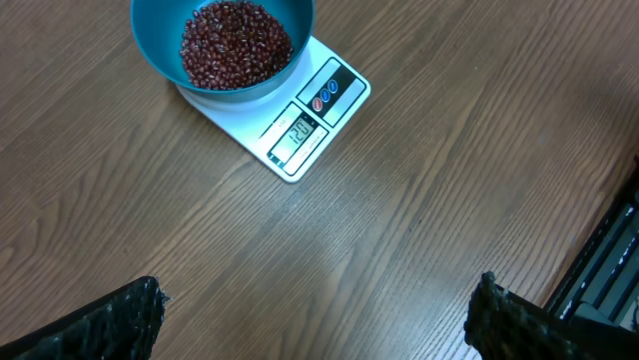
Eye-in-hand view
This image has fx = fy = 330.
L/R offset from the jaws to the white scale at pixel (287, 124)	1.5 inches to the left
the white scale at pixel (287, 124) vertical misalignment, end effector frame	1.2 inches down
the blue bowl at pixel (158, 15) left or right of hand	Left
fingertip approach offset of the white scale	11.1 inches
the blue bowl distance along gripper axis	11.0 inches
